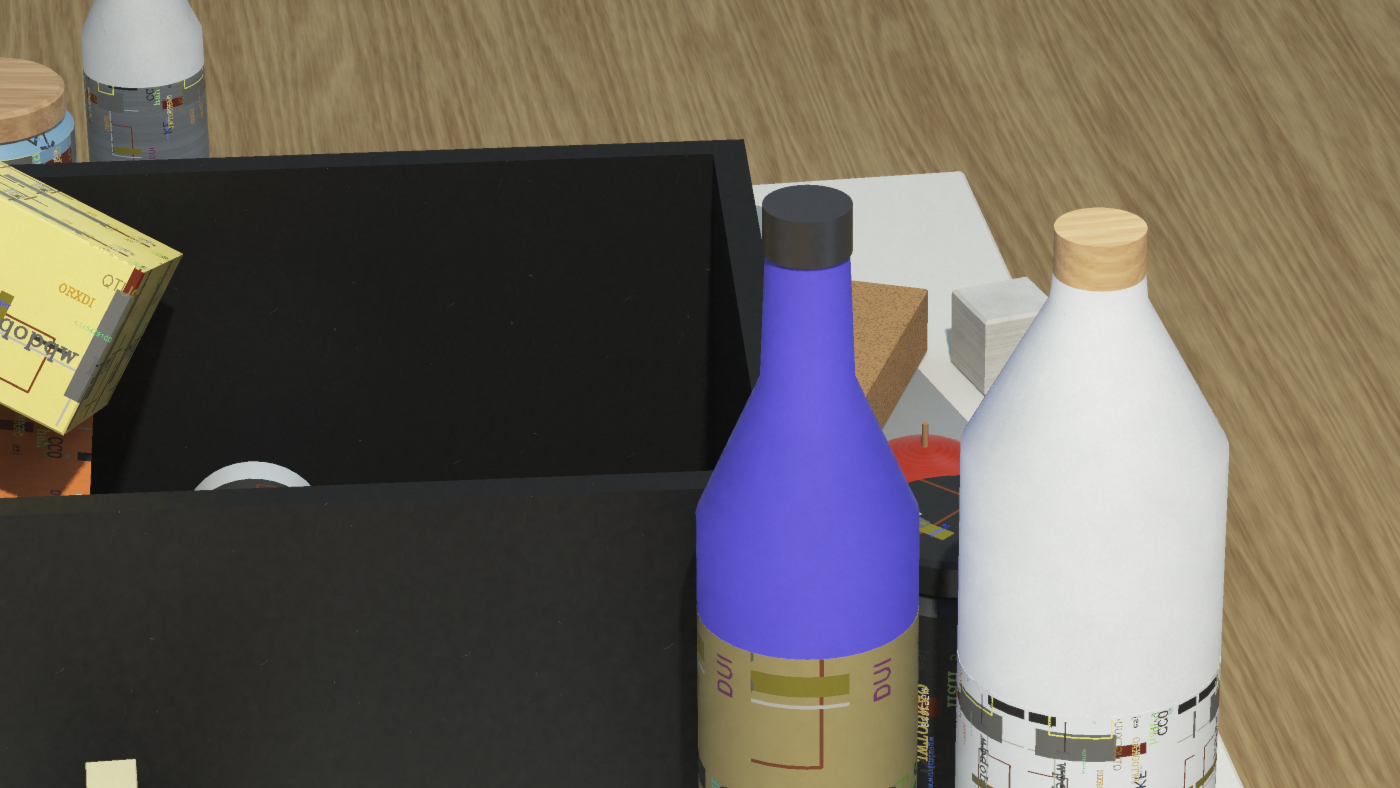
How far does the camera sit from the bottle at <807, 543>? 1.69m
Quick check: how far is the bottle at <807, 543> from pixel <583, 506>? 0.11m
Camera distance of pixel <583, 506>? 1.78m
